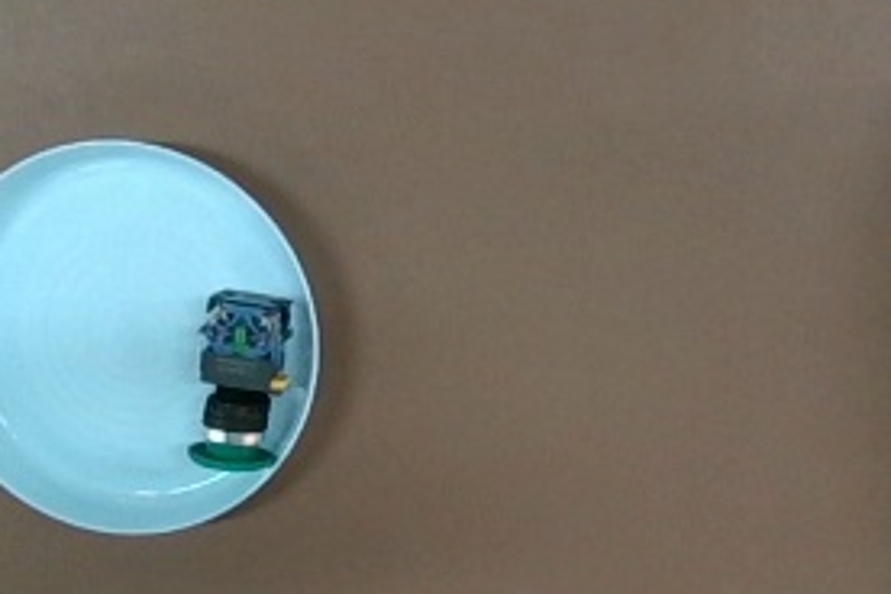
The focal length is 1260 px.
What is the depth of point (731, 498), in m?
0.584
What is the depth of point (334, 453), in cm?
59.3
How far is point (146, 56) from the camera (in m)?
0.570
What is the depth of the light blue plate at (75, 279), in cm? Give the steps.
Actual size ≈ 18.2 cm
Edge pixels: (122, 143), (122, 531)
Size in the image = 531 - 143 = 388 px
Depth = focal length × actual size / size in the image = 1260 × 18.2 / 388 = 59.1 cm
